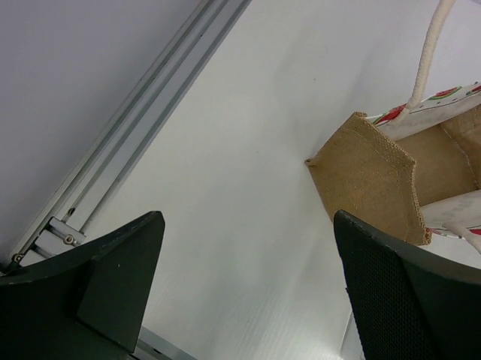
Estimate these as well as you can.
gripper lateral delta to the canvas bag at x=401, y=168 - Right by 13.6 cm.
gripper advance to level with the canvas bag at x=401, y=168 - 9.3 cm.
